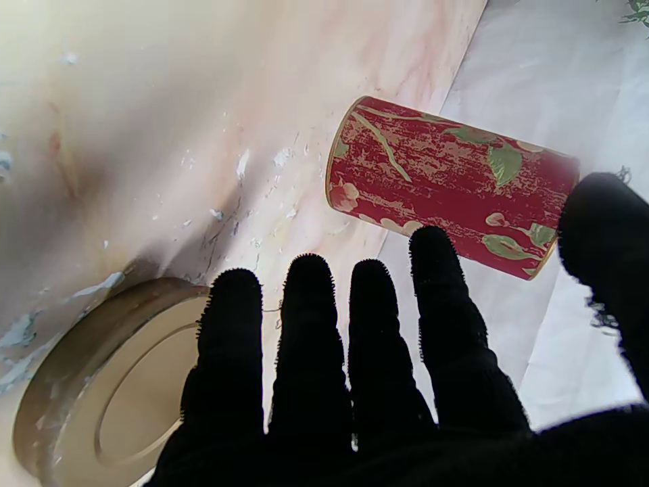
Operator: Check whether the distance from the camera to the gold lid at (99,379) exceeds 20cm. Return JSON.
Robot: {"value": false}
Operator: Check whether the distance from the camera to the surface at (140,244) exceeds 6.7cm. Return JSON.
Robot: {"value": true}
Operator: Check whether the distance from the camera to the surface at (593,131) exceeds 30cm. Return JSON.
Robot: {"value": true}
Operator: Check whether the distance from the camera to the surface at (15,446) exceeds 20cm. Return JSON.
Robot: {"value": false}
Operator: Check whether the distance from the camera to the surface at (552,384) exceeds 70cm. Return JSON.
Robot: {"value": false}
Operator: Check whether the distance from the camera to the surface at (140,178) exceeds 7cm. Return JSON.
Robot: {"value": true}
